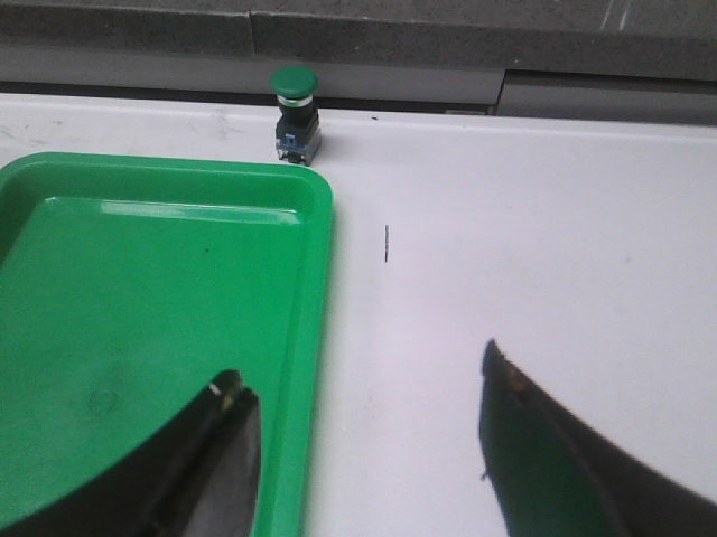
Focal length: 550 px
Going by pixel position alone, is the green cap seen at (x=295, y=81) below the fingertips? no
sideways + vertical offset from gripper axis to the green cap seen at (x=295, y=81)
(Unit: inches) 2 in to the left; 2 in up
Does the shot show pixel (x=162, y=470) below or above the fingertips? below
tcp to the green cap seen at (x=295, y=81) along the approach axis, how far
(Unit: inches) 14 in
